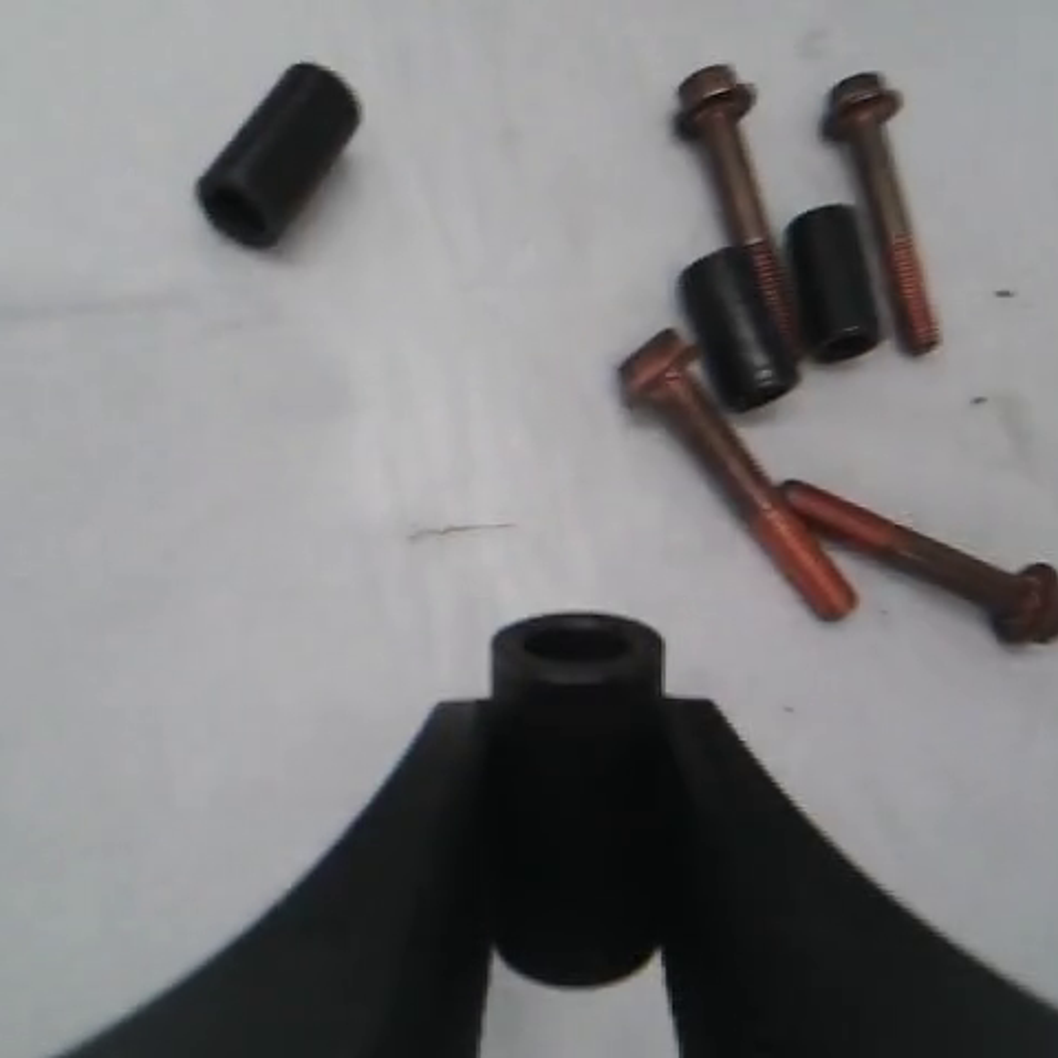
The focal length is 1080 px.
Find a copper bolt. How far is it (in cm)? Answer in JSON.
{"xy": [655, 375], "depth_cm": 22.0}
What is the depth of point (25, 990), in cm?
15.4
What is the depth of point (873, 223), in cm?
27.7
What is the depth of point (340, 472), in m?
0.200
